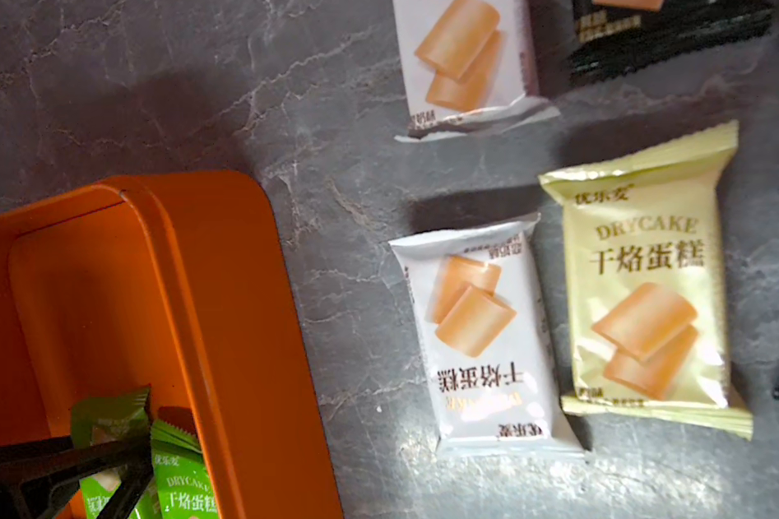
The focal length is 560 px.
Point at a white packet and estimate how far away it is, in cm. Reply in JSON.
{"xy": [469, 270], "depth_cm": 18.7}
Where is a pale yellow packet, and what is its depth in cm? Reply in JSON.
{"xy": [644, 246], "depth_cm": 16.4}
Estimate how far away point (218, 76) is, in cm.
23.3
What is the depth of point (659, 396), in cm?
16.9
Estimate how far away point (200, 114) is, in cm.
24.1
